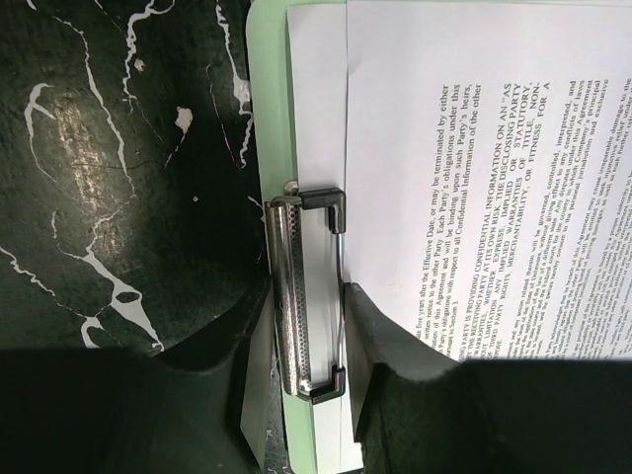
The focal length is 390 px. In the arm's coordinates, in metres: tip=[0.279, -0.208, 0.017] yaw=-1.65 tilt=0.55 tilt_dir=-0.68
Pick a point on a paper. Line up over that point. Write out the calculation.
Paper: pixel (490, 160)
Spot straight below the gripper: (311, 288)
Offset right in the image ≈ 0.078 m
Offset up in the image ≈ 0.045 m
Image right, in the arm's axes = (cos(yaw), sin(yaw)) = (cos(-1.65), sin(-1.65)) = (-0.079, -0.997)
Image up, in the arm's axes = (-sin(yaw), cos(yaw)) = (0.997, -0.079)
Move = offset right × image right + offset up × image up = 0.078 × (-0.079, -0.997) + 0.045 × (0.997, -0.079) = (0.039, -0.081) m
Goal = tip + move = (0.279, -0.208) + (0.039, -0.081) = (0.318, -0.289) m
Length of the move = √(0.039² + (-0.081)²) = 0.090 m
Lined up before the move (within 0.02 m)? 0.090 ≥ 0.02, so no
